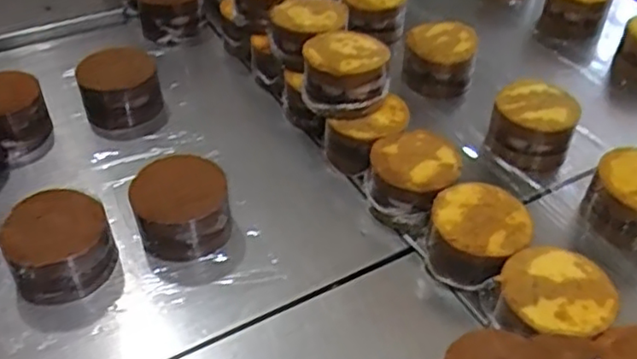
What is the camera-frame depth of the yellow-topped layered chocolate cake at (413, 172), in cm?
69.9
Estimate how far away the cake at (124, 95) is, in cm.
83.7
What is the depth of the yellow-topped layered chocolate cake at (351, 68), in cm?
73.9
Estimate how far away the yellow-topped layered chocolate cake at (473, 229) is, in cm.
63.7
